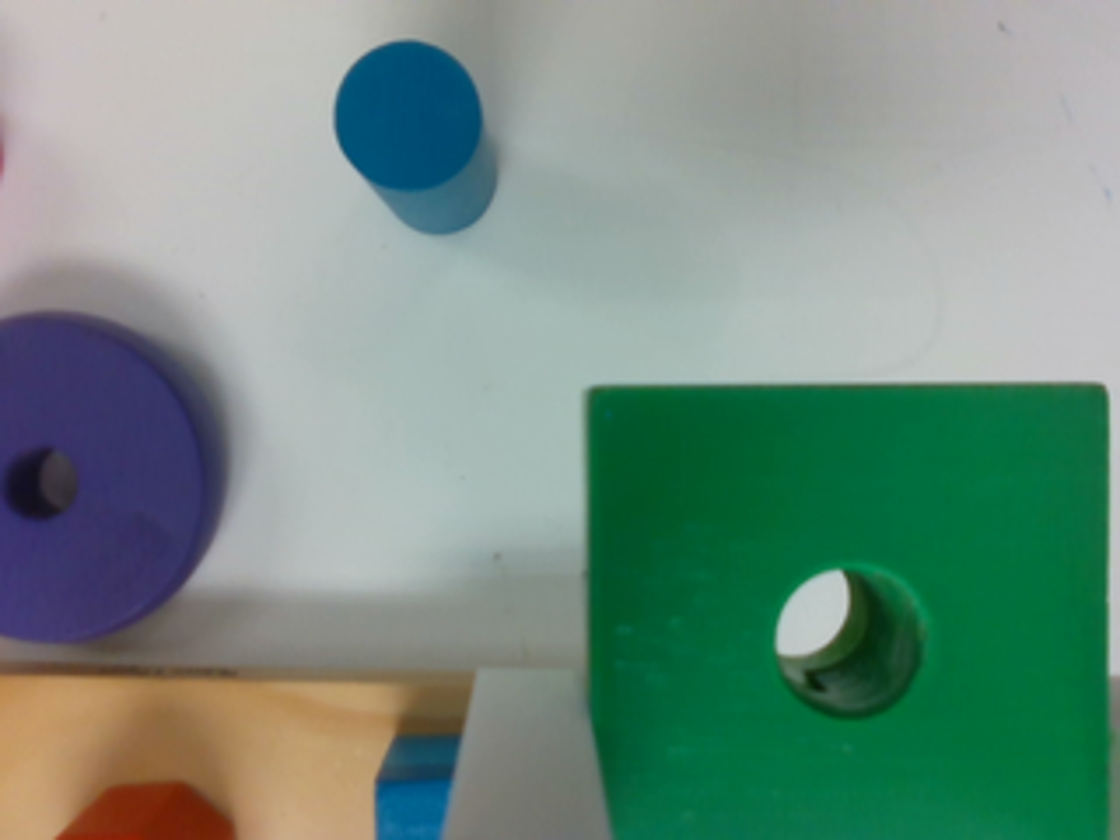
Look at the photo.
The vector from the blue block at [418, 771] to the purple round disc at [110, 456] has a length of four inches.
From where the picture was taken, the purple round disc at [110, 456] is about ten inches away.
